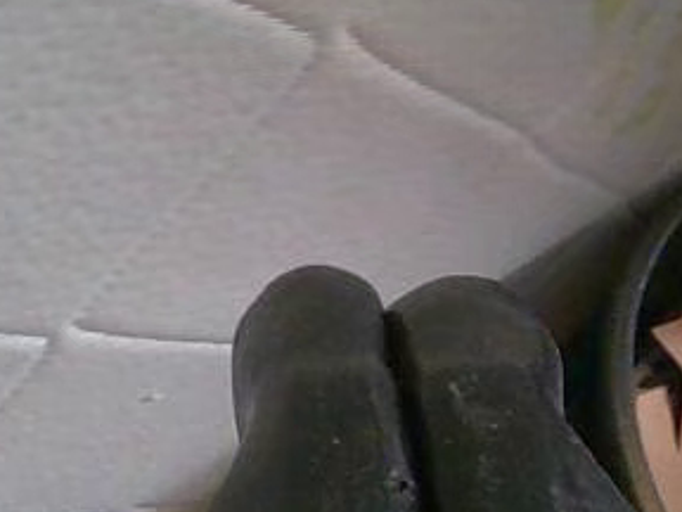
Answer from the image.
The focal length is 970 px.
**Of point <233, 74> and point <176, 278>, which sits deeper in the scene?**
point <176, 278>

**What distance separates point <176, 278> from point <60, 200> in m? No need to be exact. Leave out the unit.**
0.05

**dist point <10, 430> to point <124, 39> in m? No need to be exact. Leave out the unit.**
0.14

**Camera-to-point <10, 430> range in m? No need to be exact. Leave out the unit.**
0.27

